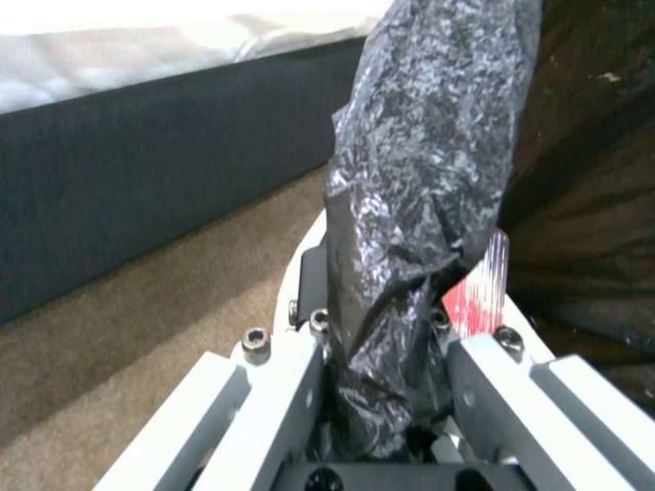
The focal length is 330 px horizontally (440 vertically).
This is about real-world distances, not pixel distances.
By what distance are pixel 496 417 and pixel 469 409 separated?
0.010 meters

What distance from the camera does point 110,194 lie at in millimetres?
294

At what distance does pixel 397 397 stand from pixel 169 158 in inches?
11.91

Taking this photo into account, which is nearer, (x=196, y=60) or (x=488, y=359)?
(x=488, y=359)

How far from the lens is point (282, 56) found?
362 mm

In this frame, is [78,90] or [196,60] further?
[196,60]

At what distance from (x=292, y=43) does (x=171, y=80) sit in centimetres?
13.0

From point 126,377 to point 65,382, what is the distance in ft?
0.225

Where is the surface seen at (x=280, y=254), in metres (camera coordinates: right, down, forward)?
(-0.089, 0.014, 0.630)

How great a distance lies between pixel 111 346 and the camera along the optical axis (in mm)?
465

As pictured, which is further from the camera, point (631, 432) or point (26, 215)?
point (26, 215)

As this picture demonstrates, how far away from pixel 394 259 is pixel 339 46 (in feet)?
1.213

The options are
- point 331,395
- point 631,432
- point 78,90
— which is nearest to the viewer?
point 631,432

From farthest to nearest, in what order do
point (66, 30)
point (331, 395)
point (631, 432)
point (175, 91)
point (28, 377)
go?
point (28, 377) → point (175, 91) → point (66, 30) → point (331, 395) → point (631, 432)

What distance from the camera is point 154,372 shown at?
18.28 inches

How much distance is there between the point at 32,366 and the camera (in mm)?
426

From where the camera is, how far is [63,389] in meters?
0.424

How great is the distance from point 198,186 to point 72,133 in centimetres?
11.7

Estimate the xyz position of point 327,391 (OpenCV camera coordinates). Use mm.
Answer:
(0, 31, 95)

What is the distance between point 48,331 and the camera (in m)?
0.452

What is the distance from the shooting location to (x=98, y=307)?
1.595 feet

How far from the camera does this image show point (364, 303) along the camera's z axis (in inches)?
3.15

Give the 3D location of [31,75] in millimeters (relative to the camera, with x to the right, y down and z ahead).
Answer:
(-199, -85, 224)
